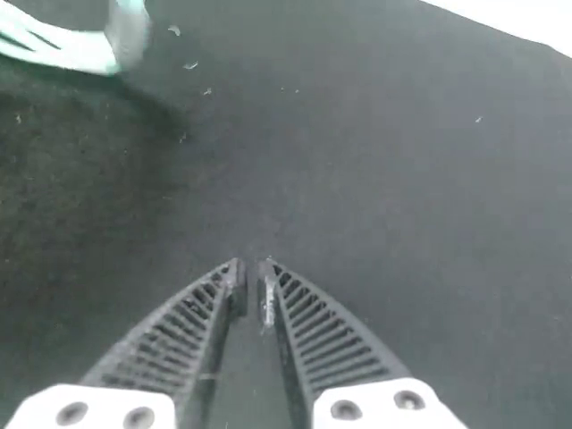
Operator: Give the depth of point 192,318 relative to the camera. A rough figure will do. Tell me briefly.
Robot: The z-distance from the camera to point 192,318 is 0.11 metres.
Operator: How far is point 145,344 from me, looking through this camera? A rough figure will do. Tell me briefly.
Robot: In camera coordinates, point 145,344 has a depth of 0.09 metres.
